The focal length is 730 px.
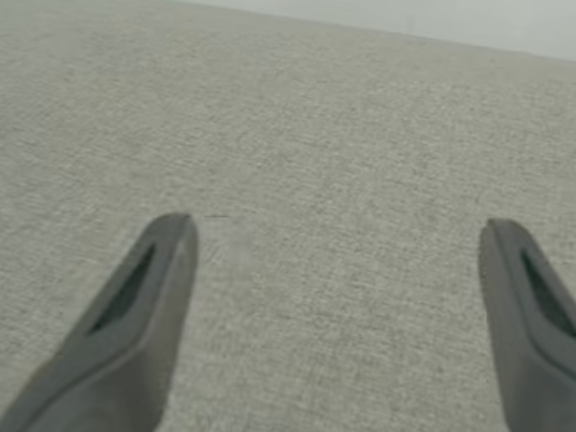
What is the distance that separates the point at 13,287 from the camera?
229 mm

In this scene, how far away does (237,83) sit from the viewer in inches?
13.16

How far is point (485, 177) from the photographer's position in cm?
26.7

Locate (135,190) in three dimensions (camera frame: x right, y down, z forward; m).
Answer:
(-0.054, -0.009, 0.264)

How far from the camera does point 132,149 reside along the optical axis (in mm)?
285

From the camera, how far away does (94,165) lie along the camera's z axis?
277mm

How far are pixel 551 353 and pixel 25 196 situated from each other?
8.68 inches

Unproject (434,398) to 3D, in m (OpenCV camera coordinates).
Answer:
(0.038, 0.047, 0.192)

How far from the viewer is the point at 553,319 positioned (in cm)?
8.9

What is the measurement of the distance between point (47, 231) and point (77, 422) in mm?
183

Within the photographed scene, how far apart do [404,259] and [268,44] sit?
18.6cm

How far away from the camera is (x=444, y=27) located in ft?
1.95

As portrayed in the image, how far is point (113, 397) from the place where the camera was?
0.270 feet

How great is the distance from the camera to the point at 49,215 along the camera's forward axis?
0.26 m

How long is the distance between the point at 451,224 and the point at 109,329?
175mm

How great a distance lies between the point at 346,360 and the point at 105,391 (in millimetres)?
128

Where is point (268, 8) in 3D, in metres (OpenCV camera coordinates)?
(-0.019, -0.190, 0.650)
